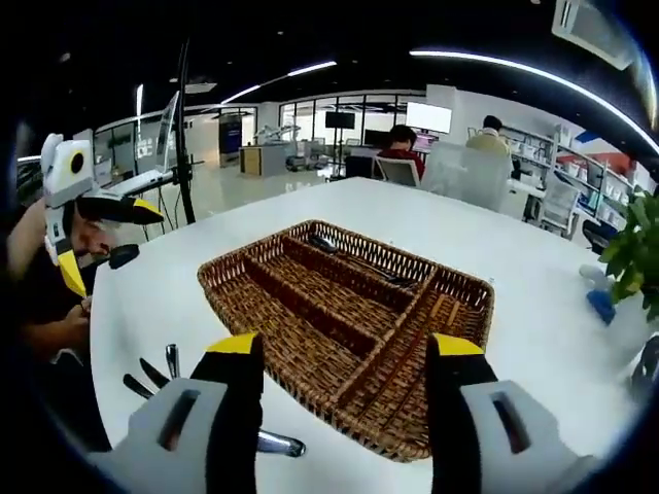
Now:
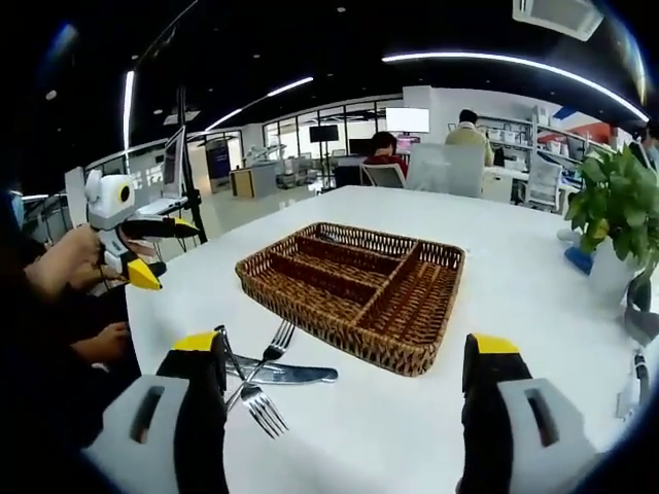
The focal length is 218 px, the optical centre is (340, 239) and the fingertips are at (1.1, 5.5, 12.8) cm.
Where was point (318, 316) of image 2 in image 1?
[285, 376]
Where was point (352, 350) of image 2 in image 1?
[329, 421]
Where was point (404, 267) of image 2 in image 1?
[416, 305]
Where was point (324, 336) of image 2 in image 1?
[293, 394]
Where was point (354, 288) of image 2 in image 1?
[344, 331]
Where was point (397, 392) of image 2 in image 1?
[380, 479]
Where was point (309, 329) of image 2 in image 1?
[275, 378]
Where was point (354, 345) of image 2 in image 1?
[331, 418]
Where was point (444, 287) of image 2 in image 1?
[462, 335]
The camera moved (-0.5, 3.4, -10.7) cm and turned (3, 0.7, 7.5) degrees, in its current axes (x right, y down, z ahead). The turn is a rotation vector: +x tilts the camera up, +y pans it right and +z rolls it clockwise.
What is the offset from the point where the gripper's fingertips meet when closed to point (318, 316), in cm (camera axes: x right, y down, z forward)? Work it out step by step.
Match in image 1: (285, 376)
Lens distortion: too large to triangulate
Estimated depth ≈ 25.2 cm
Right of the camera ≈ -2.7 cm
Down from the camera ≈ 9.4 cm
From the fingertips = (right, down, depth) - fingertips = (-2.7, 9.4, 25.2) - (1.1, 5.5, 12.8) = (-3.8, 3.9, 12.4) cm
Would the fingertips close on that exact spot? no
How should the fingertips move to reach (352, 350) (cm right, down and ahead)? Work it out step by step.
Match in image 1: (329, 421)
Lens distortion: too large to triangulate
Estimated depth ≈ 24.0 cm
Right of the camera ≈ 1.4 cm
Down from the camera ≈ 13.6 cm
From the fingertips = (right, down, depth) - fingertips = (1.4, 13.6, 24.0) - (1.1, 5.5, 12.8) = (0.3, 8.1, 11.2) cm
Would the fingertips close on that exact spot? no
